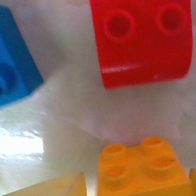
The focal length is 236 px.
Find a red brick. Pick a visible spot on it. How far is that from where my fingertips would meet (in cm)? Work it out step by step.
Where the fingertips would meet: at (136, 180), depth ≈ 9.3 cm
Red brick: at (140, 11), depth ≈ 7.2 cm
Forward = object depth - fingertip depth = 7.2 - 9.3 = -2.1 cm
Right of the fingertips ≈ 0.1 cm
Down from the fingertips ≈ -6.0 cm
Distance = √(forward² + right² + down²) = √((-2.1)² + 0.1² + (-6.0)²) = 6.4 cm
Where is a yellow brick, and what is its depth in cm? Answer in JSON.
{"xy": [142, 169], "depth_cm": 8.3}
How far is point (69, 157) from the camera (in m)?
0.10
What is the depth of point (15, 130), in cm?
9.8
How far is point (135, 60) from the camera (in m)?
0.08
